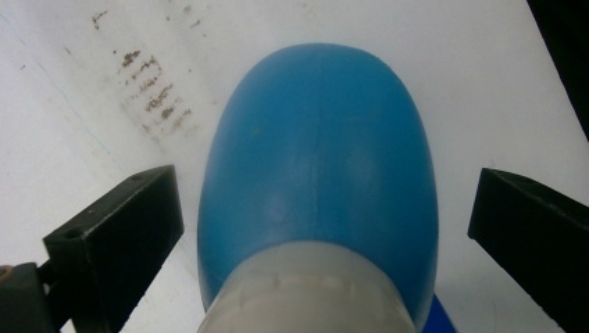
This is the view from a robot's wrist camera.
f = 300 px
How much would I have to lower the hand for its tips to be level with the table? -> 4.1 in
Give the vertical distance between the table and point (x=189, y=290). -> 0.0 in
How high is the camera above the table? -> 8.4 in
